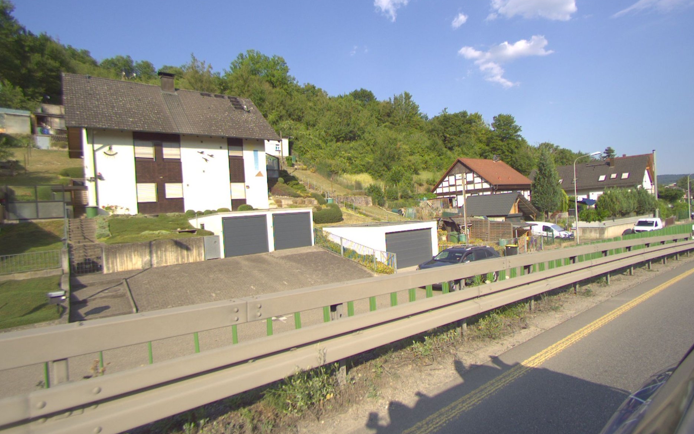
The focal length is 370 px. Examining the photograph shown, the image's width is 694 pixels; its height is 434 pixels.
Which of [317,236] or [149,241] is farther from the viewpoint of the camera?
[317,236]

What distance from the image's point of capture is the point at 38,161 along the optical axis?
33.8m

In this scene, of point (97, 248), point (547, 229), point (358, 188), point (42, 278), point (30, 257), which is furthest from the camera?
point (358, 188)

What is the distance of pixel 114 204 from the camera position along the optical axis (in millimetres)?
24139

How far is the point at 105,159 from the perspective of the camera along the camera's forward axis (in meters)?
23.9

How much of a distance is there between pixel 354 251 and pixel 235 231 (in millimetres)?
6942

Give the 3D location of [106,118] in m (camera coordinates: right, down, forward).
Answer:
(-15.61, -6.10, 23.77)

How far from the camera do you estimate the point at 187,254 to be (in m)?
18.7

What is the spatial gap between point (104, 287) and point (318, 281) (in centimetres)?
891

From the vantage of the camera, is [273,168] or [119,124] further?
[273,168]

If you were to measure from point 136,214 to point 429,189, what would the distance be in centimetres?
4480

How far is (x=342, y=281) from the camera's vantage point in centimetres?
1775

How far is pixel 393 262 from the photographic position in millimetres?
19459

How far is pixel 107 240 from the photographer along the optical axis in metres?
18.6

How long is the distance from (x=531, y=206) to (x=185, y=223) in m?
34.8

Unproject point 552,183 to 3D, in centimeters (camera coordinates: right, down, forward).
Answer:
(2168, -340, 3895)

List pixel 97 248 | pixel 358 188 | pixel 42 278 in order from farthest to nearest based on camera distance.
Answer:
pixel 358 188 → pixel 97 248 → pixel 42 278

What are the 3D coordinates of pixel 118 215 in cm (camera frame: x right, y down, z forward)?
(-1416, -10, 2285)

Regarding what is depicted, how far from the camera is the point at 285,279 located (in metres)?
17.1

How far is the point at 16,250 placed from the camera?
666 inches

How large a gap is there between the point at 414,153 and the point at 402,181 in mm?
28495

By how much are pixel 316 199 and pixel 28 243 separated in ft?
65.5
